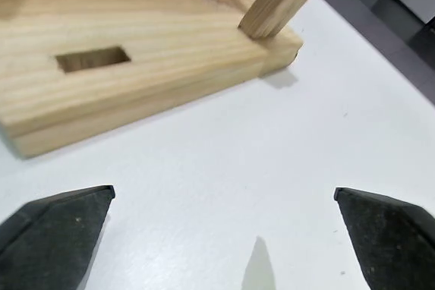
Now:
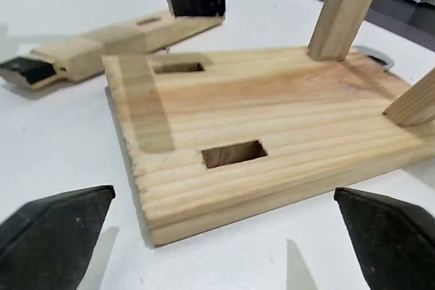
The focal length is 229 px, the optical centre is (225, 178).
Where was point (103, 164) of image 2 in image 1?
out of view
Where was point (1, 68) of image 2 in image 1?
out of view
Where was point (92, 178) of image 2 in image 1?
out of view
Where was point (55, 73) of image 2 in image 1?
out of view
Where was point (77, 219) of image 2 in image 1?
on the gripper
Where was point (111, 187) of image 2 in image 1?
on the gripper
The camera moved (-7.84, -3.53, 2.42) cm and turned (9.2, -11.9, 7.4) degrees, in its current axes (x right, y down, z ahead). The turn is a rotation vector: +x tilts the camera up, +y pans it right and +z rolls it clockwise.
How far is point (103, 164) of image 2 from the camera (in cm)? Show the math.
Same point in image 1: out of view, so can't triangulate
Depth by eye ≈ 13.5 cm
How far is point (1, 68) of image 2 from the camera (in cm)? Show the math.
Same point in image 1: out of view, so can't triangulate
Depth by eye ≈ 15.6 cm
